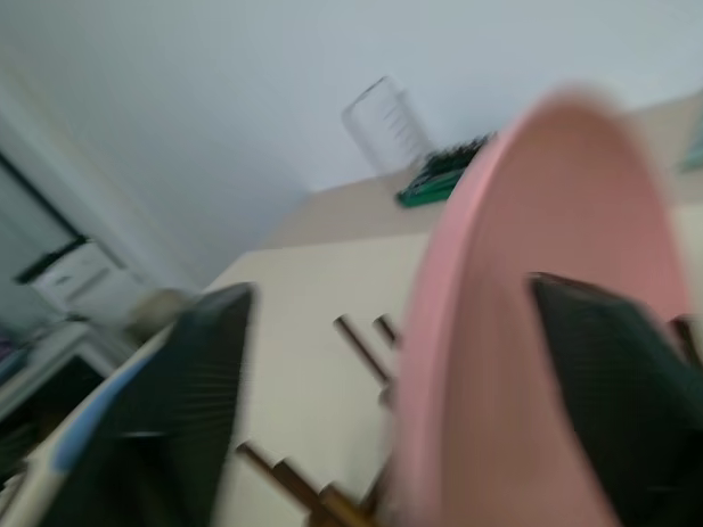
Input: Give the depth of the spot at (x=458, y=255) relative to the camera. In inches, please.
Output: 3.6 inches
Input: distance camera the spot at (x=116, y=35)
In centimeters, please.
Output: 92.4 centimeters
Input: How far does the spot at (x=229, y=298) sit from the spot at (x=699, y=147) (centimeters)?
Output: 42.1 centimeters
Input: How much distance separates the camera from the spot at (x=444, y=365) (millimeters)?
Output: 82 millimeters
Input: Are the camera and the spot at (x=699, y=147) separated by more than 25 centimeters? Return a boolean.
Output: true
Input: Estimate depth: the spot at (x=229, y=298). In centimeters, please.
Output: 8.7 centimeters
